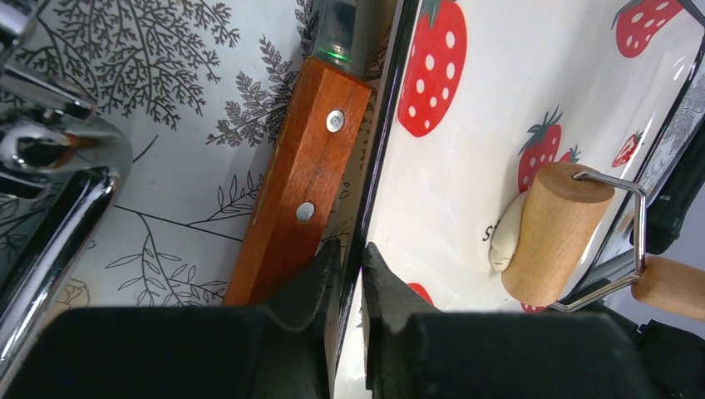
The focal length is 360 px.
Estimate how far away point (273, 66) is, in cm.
10.5
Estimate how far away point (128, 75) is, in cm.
8.5
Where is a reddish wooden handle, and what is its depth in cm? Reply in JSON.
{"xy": [312, 150], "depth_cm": 11.2}
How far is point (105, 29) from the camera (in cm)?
7.9
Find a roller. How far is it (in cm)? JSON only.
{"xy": [566, 205], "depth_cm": 20.6}
